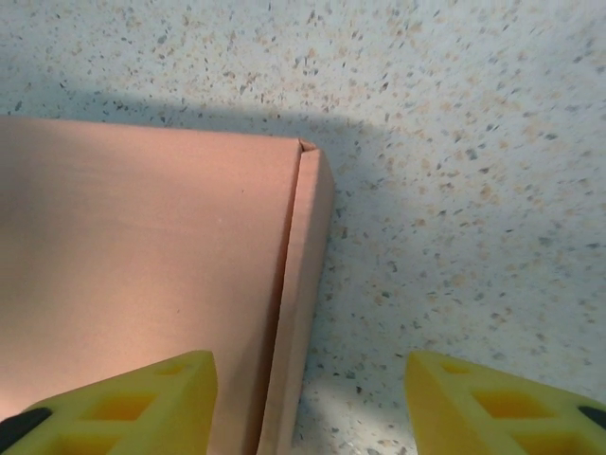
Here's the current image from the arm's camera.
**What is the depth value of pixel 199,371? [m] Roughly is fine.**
0.08 metres.

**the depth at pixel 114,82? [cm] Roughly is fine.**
18 centimetres.

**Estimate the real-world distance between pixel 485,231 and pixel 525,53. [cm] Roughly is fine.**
7 centimetres.

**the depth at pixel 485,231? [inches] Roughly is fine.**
5 inches.

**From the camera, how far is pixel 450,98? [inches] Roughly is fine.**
6 inches.

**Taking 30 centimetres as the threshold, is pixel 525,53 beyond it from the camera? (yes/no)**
No.

